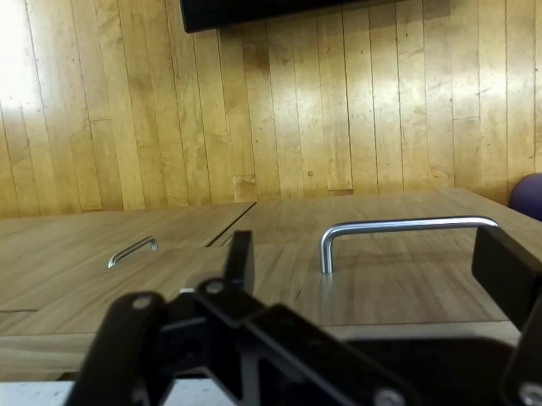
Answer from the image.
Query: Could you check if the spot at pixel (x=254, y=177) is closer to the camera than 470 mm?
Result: No
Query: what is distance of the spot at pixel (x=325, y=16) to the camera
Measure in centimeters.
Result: 89.3
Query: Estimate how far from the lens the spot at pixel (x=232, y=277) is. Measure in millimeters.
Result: 125
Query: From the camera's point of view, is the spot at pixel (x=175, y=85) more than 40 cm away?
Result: Yes
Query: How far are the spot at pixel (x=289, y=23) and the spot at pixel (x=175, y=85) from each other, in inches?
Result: 11.6
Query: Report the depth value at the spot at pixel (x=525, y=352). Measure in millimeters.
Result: 80
